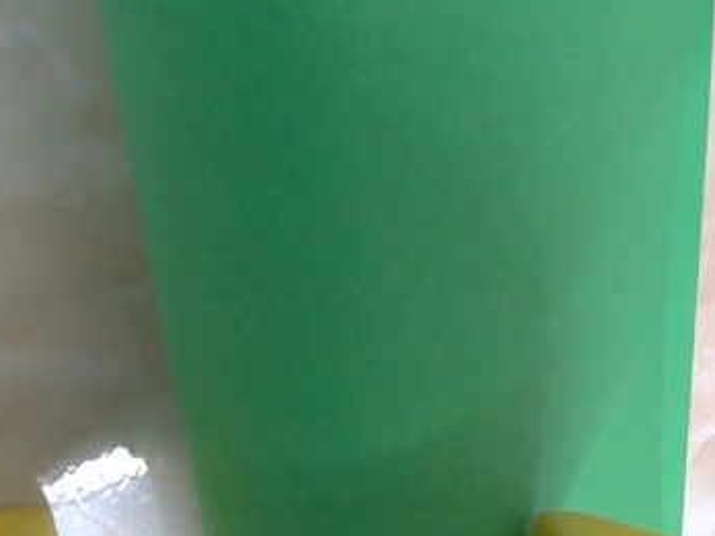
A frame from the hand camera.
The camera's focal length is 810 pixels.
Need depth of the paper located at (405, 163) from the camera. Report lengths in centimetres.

8.4 centimetres

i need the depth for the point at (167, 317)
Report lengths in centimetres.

8.9 centimetres

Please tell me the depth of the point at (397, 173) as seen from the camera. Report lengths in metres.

0.084 metres

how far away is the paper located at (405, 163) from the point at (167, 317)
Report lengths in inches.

1.2 inches

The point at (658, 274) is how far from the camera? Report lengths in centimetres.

12.3 centimetres

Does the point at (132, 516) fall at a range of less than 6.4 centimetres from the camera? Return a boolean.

False

